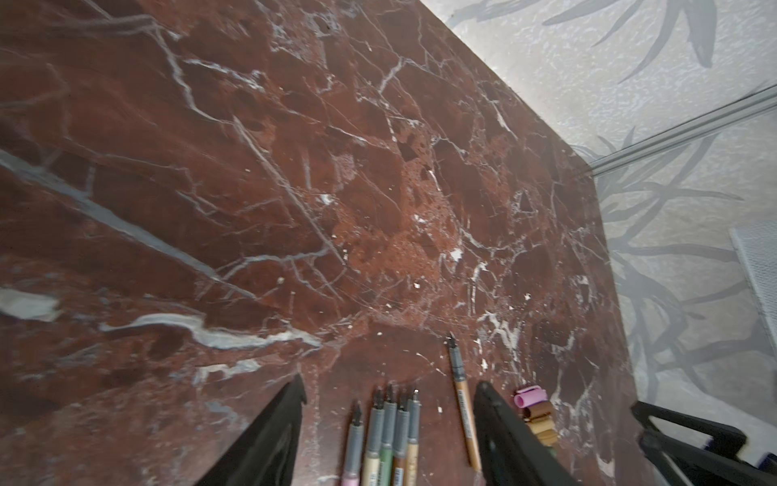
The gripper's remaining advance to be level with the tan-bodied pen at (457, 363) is 14 centimetres.
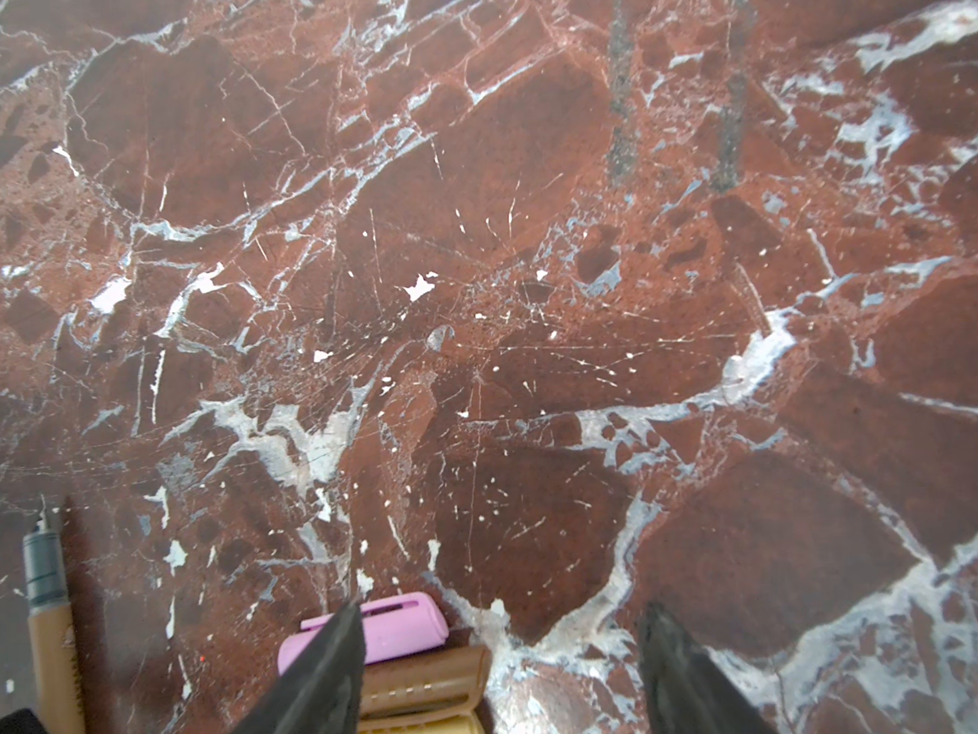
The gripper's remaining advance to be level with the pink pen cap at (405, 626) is 3 centimetres.
